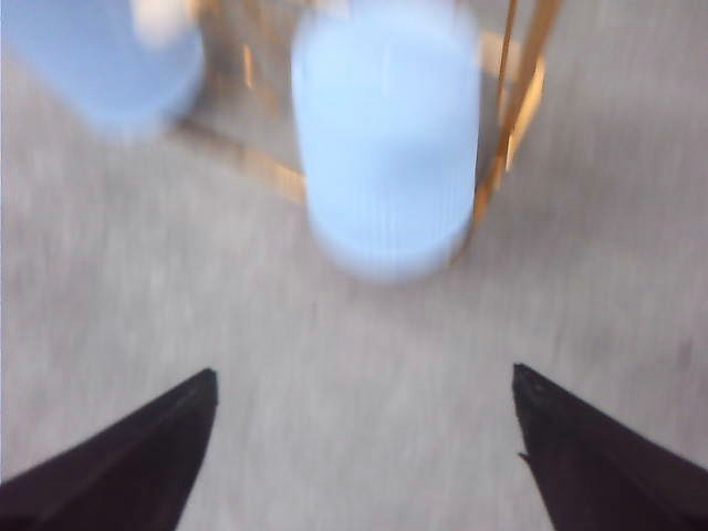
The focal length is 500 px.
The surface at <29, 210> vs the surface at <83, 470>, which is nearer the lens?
The surface at <83, 470>
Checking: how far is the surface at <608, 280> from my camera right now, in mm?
267 mm
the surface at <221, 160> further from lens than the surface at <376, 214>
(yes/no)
Yes
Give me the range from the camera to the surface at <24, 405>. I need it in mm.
298 mm
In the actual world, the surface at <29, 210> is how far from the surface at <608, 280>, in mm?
351 mm
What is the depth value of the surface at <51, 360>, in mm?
301 mm
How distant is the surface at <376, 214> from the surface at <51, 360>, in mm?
234 mm
